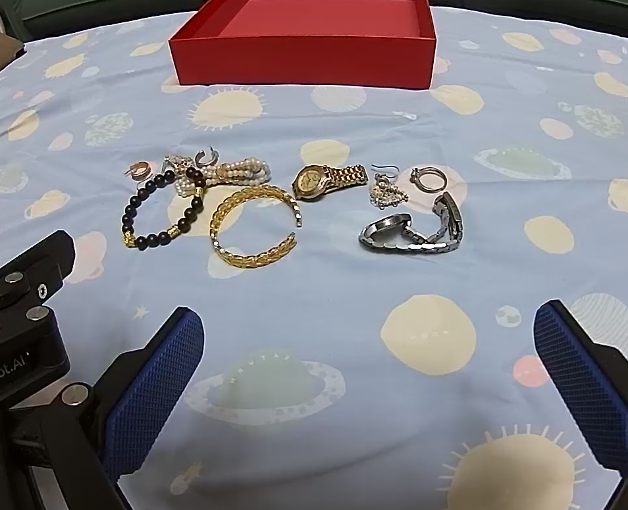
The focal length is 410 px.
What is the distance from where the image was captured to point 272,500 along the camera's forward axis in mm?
157

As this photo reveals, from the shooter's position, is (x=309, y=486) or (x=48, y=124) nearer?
(x=309, y=486)

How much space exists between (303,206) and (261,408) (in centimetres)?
12.8

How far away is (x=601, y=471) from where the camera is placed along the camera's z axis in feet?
0.458

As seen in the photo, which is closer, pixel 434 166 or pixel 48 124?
pixel 434 166

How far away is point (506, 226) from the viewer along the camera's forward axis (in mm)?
231

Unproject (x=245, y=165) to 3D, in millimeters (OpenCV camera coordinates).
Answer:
(-47, -60, 269)

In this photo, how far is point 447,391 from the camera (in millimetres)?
179

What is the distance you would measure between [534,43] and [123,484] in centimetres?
54.2

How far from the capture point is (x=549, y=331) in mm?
98

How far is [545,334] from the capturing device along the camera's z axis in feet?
0.332

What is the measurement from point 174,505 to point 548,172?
1.018ft

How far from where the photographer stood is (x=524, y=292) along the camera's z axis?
8.04 inches

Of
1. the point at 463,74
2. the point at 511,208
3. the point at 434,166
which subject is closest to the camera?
the point at 511,208

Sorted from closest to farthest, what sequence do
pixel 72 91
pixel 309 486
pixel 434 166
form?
pixel 309 486 < pixel 434 166 < pixel 72 91

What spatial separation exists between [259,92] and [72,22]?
3.600ft

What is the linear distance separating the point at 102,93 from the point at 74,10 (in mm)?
926

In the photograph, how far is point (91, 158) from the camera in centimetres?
30.4

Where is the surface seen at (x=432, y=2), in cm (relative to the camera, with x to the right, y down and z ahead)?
(29.3, -64.0, 85.9)

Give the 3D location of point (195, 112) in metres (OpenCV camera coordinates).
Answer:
(-0.106, -0.120, 0.326)

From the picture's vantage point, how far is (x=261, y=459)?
169mm

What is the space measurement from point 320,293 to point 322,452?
85 millimetres

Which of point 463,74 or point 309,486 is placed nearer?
point 309,486
